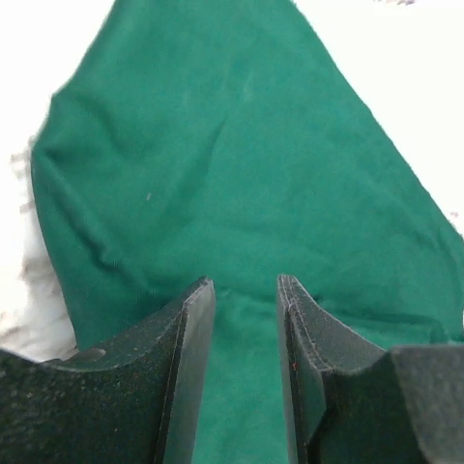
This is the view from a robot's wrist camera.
how far do the fingers have to go forward to get to the green cloth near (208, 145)
(in centimeters) Round it.
9 centimetres
Compared with the jaws, is the green cloth on the left or the right?
left
